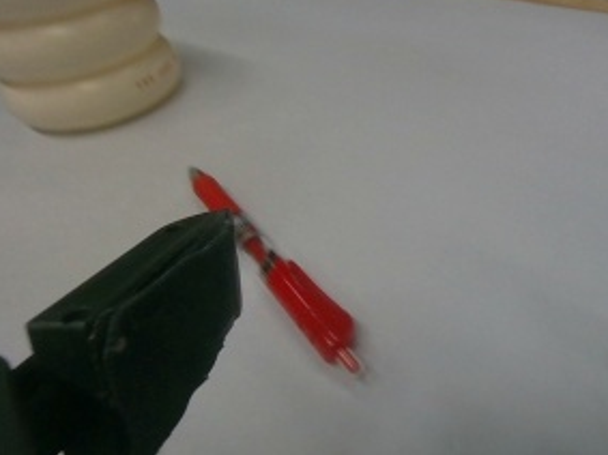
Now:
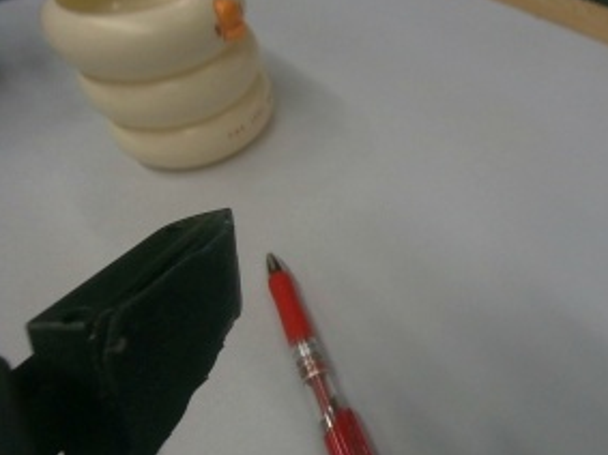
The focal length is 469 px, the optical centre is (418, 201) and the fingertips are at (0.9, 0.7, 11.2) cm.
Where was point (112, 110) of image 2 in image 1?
out of view
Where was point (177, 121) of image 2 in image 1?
[73, 69]
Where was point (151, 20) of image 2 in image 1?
out of view
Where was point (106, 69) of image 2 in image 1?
out of view
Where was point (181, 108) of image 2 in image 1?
[77, 54]
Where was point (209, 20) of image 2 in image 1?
out of view
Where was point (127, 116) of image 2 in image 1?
[11, 68]
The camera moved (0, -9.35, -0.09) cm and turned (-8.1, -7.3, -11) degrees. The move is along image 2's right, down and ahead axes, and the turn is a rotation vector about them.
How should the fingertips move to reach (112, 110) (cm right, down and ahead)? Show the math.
Same point in image 1: out of view, so can't triangulate
Depth by eye ≈ 25.1 cm
Right of the camera = (x - centre x) · depth / focal length = (112 - 418) · 25.1 / 469 = -16.4 cm
Down from the camera = (y - centre y) · depth / focal length = (110 - 201) · 25.1 / 469 = -4.9 cm
Offset = (right, down, depth) - fingertips = (-16.4, -4.9, 25.1) - (0.9, 0.7, 11.2) = (-17.3, -5.6, 13.9) cm
If I closed now, would that point be between the fingertips? no
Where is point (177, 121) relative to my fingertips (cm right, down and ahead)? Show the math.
Same point in image 1: (73, 69)
Lens distortion: small
With the camera's turn undone = (73, 69) rotated by (8.1, 7.3, 11) degrees = (177, -50)
Shift in y = -50 - 121 = -171 px
Pixels from centre = -50 - 201 = -251 px
Depth = (focal length · move down - pixels from centre · move ahead) / shift = (469 · (-9.35) - (-251) · (-0.09)) / (-171) = (-4385.15 - 22.59) / (-171) = -4407.74 / (-171) = 25.8 cm
Right of the camera = (x - centre x) · depth / focal length = (177 - 418) · 25.8 / 469 = -13.3 cm
Down from the camera = (y - centre y) · depth / focal length = (121 - 201) · 25.8 / 469 = -4.4 cm
Offset = (right, down, depth) - fingertips = (-13.3, -4.4, 25.8) - (0.9, 0.7, 11.2) = (-14.2, -5.1, 14.6) cm
If I closed now, would that point be between the fingertips? no
